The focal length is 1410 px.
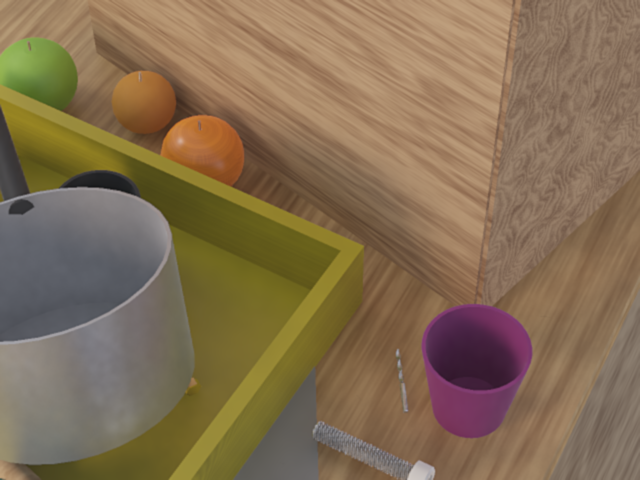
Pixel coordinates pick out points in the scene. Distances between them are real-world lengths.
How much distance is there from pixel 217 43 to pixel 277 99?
76 millimetres

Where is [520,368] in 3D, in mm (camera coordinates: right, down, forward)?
(157, 100, 1101)

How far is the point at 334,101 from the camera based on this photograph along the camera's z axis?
1164 mm

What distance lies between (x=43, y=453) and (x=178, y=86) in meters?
0.44

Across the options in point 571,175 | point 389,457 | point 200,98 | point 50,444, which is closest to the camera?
point 50,444

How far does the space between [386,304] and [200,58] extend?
28.4 cm

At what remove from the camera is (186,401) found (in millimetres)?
1150

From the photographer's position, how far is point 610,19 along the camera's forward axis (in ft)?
3.51

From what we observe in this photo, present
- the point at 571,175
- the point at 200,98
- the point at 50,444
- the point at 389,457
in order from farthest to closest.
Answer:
the point at 200,98 > the point at 571,175 > the point at 389,457 > the point at 50,444

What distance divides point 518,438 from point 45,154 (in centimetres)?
50.8

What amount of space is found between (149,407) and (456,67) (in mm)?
336

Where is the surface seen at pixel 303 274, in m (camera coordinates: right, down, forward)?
(-0.014, 0.030, 1.213)

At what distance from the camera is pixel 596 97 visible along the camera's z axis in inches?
44.67

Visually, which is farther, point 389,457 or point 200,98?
point 200,98

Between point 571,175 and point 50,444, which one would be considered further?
point 571,175

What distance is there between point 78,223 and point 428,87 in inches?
12.09

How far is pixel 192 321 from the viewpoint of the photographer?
3.945ft

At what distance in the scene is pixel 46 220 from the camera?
1141mm

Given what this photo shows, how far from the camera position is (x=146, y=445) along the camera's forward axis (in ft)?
3.68

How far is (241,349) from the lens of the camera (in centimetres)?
118.3

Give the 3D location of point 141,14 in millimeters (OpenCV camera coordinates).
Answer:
(-167, -210, 1313)

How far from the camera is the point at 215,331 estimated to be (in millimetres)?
1195

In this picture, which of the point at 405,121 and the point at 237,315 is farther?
the point at 237,315
